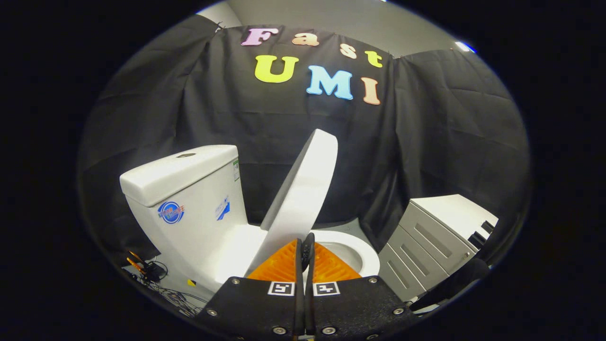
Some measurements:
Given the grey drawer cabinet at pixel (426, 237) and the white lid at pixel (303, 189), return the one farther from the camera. That's the grey drawer cabinet.
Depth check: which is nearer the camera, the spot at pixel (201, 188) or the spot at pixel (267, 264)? The spot at pixel (267, 264) is nearer.
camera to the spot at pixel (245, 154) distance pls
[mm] Estimated at 907 millimetres.
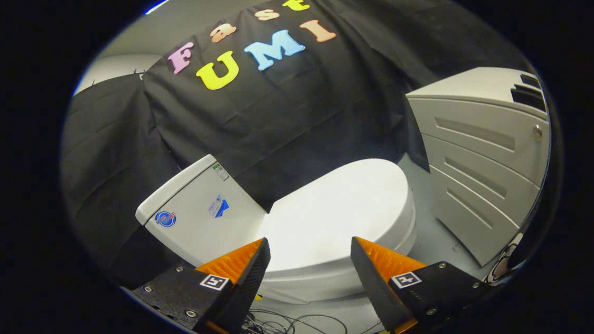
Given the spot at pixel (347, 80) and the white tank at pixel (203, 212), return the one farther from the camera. That's the spot at pixel (347, 80).
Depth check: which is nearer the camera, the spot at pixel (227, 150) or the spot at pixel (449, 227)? The spot at pixel (449, 227) is nearer.
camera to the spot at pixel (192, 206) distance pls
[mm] Estimated at 337 millimetres.
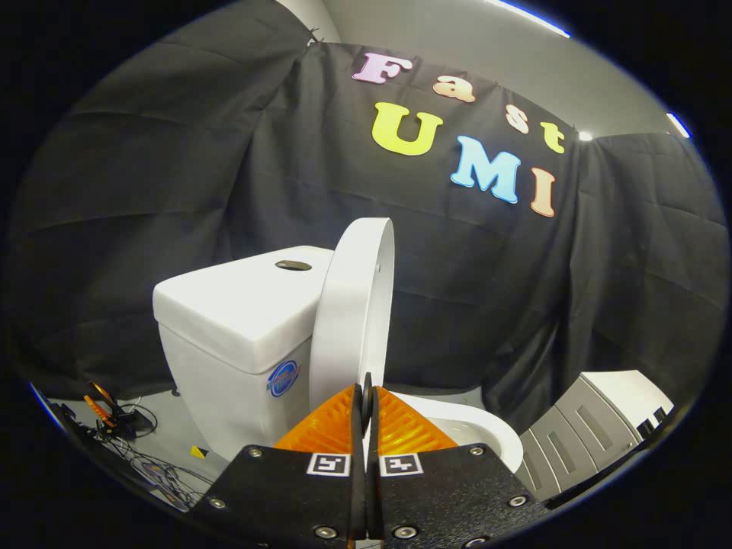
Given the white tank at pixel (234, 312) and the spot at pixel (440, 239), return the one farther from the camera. That's the spot at pixel (440, 239).
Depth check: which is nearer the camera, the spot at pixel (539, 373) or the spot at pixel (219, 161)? The spot at pixel (219, 161) is nearer.
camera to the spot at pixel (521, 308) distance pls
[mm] Estimated at 1019 millimetres.
